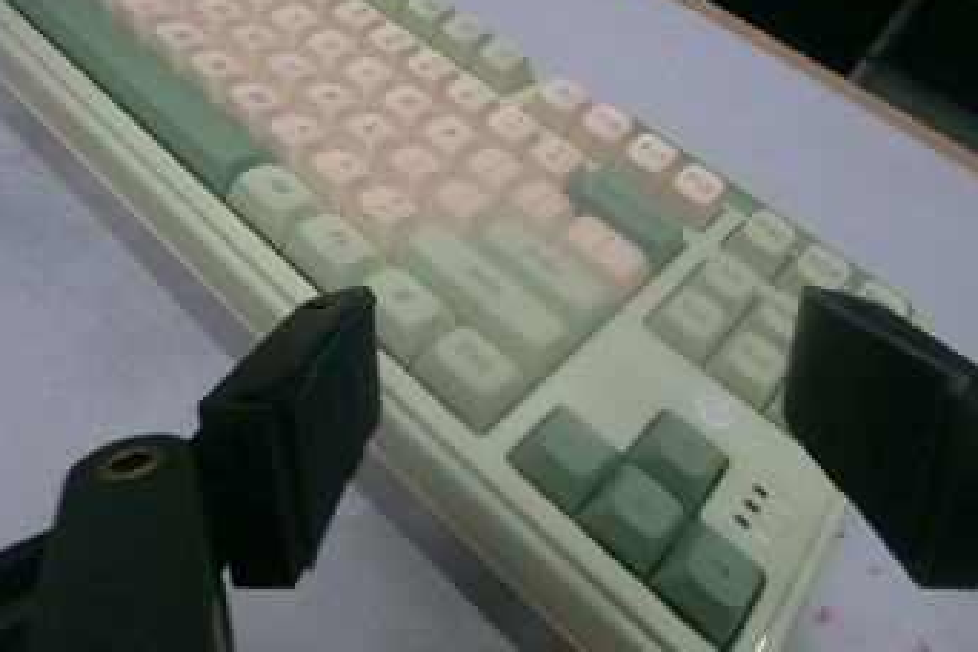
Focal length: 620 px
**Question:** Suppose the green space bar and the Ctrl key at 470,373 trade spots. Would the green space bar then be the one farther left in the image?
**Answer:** no

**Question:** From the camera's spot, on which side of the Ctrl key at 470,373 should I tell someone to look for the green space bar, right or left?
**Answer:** left

